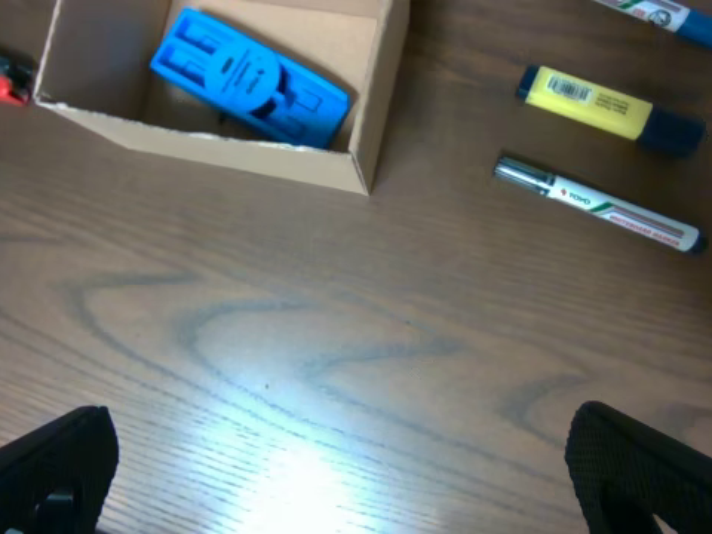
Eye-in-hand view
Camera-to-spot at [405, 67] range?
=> 346 millimetres
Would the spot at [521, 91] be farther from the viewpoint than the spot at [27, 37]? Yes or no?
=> No
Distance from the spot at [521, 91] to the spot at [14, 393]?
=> 435 millimetres
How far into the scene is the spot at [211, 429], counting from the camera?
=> 342 millimetres
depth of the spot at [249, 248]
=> 348 millimetres
